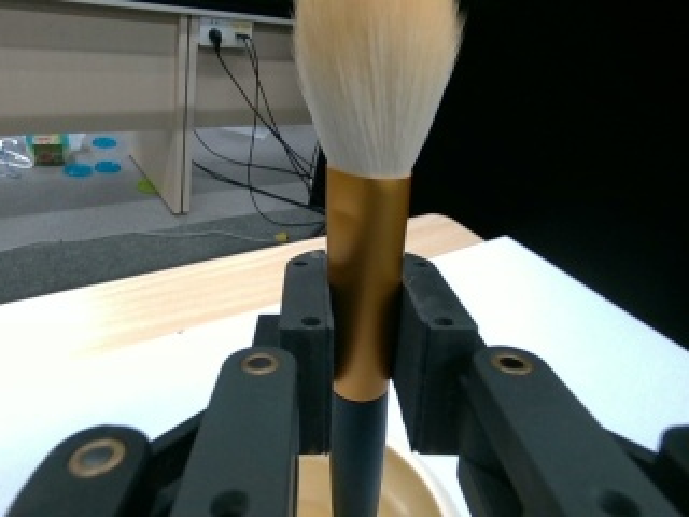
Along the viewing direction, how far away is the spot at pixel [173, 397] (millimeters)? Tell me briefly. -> In this image, the depth of the spot at pixel [173, 397] is roughly 278 mm.
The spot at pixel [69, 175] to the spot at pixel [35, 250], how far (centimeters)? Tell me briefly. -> The spot at pixel [69, 175] and the spot at pixel [35, 250] are 49.5 cm apart.
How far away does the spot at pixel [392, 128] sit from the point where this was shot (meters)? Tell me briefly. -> Measured from the camera, the spot at pixel [392, 128] is 0.081 m away.
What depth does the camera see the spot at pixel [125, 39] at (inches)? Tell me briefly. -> The distance from the camera to the spot at pixel [125, 39] is 47.6 in.
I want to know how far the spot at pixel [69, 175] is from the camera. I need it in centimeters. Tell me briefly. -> From the viewpoint of this photo, the spot at pixel [69, 175] is 168.7 cm away.
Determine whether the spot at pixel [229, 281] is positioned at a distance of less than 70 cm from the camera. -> yes
